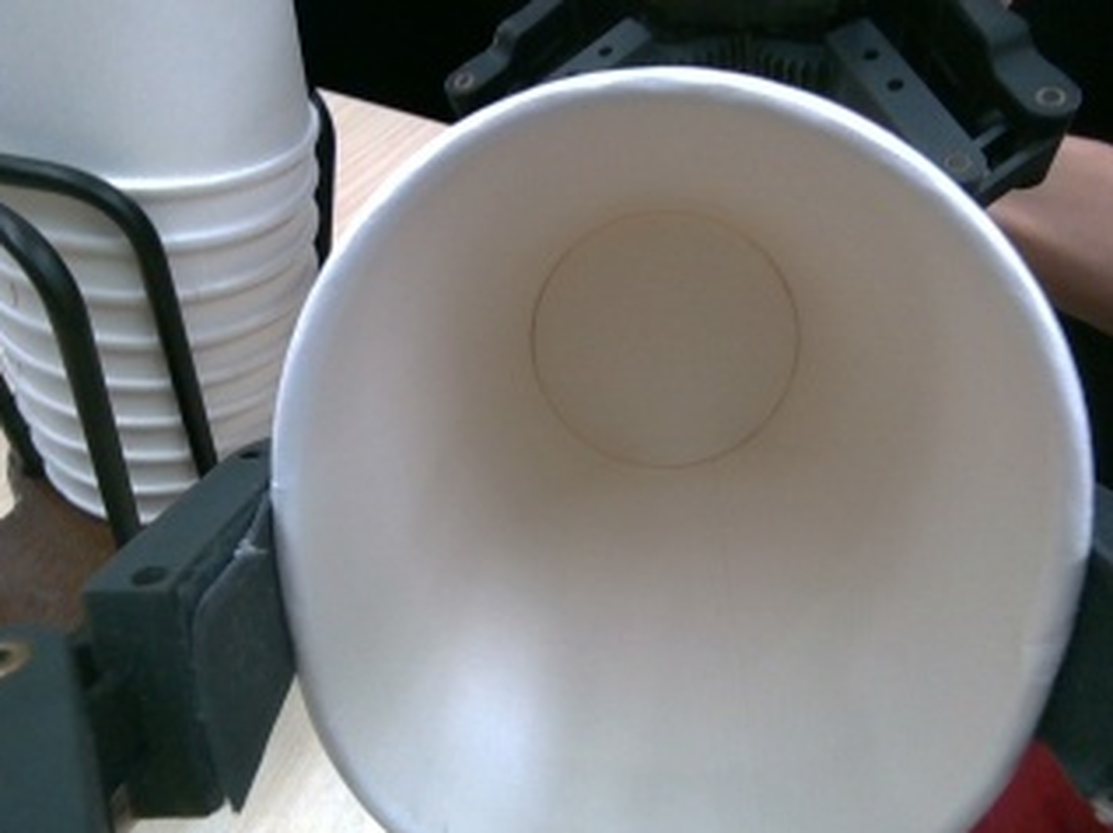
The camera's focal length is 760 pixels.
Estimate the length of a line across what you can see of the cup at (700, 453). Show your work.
Physical size ≈ 7.5 cm
Endpoints: (274, 453), (1090, 453)
Size in the image = 1090 - 274 = 816 px
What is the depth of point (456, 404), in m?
0.115
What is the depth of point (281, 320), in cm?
21.5
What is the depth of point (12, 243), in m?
0.139
